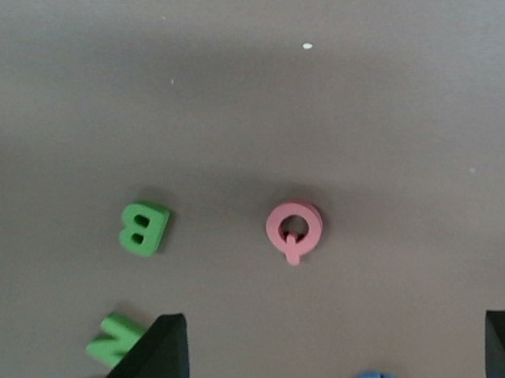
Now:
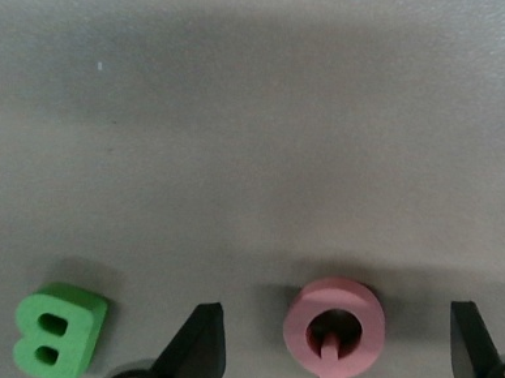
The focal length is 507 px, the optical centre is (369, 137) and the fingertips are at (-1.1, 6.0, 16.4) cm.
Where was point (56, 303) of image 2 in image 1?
[144, 209]
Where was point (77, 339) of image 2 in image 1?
[154, 230]
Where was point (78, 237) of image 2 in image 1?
[156, 174]
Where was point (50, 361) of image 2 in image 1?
[139, 242]
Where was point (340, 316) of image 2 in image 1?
[297, 219]
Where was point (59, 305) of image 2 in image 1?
[145, 210]
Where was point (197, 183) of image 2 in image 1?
[222, 145]
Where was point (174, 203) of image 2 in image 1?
[209, 156]
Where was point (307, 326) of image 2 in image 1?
[279, 223]
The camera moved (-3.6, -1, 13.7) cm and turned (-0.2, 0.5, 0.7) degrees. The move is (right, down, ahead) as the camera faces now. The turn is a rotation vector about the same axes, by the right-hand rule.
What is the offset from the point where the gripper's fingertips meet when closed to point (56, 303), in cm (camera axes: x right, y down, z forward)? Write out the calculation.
Match in image 1: (144, 209)
Lens distortion: small
Corrected for the turn = (144, 209) rotated by (0.2, -0.5, -0.7) degrees = (140, 210)
Shift in y = 210 - 303 = -93 px
Pixels from centre = 210 - 137 = 73 px
Depth = (focal length · move down - pixels from centre · move ahead) / shift = (507 · (-1) - 73 · 13.7) / (-93) = (-507 - 1000.1) / (-93) = -1507.1 / (-93) = 16.2 cm
Right of the camera = (x - centre x) · depth / focal length = (56 - 369) · 16.2 / 507 = -10.0 cm
Down from the camera = (y - centre y) · depth / focal length = (303 - 137) · 16.2 / 507 = 5.3 cm
Offset = (right, down, depth) - fingertips = (-10.0, 5.3, 16.2) - (-1.1, 6.0, 16.4) = (-8.9, -0.7, -0.2) cm
Would closing now pinch that exact spot? no
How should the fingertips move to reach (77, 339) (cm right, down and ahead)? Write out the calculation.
Match in image 1: (154, 230)
Lens distortion: small
Corrected for the turn = (154, 230) rotated by (0.2, -0.5, -0.7) degrees = (150, 231)
Shift in y = 231 - 339 = -108 px
Pixels from centre = 231 - 137 = 94 px
Depth = (focal length · move down - pixels from centre · move ahead) / shift = (507 · (-1) - 94 · 13.7) / (-108) = (-507 - 1287.8) / (-108) = -1794.8 / (-108) = 16.6 cm
Right of the camera ≈ -9.7 cm
Down from the camera ≈ 6.8 cm
Offset = (right, down, depth) - fingertips = (-9.7, 6.8, 16.6) - (-1.1, 6.0, 16.4) = (-8.6, 0.8, 0.2) cm
Would closing now pinch that exact spot? no
